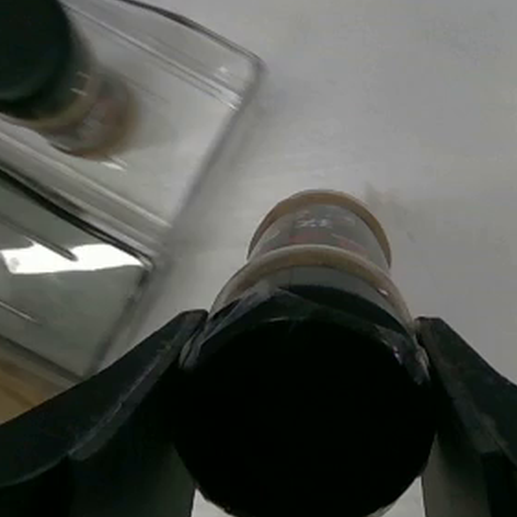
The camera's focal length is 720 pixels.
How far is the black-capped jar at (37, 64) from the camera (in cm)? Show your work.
True size ≈ 3.6 cm
Edges: (11, 118), (65, 11)
Size in the image = sqrt((65 - 11)^2 + (118 - 11)^2) = 120 px
Distance from the camera = focal length * true size / size in the image = 720 * 3.6 / 120 = 21.6 cm
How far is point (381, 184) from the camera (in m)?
0.323
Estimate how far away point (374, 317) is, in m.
0.114
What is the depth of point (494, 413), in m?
0.091
